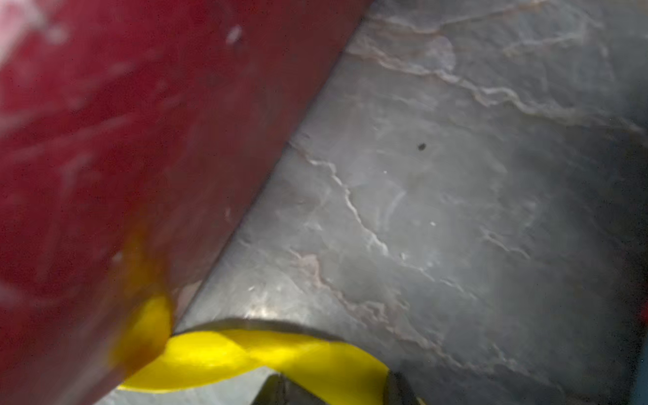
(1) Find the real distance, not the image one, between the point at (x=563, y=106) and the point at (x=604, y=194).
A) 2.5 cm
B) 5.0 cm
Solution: A
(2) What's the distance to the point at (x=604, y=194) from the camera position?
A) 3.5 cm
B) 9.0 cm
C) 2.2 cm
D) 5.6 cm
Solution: B
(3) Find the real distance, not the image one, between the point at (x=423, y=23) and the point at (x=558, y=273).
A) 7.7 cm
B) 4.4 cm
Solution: A
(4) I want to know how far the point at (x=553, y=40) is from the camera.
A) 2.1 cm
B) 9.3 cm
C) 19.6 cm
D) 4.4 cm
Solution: B
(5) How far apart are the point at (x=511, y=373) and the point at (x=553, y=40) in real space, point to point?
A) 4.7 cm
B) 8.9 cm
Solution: B
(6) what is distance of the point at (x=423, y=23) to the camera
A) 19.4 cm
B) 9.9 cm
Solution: B
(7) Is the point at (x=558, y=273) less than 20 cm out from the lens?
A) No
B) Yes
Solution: B
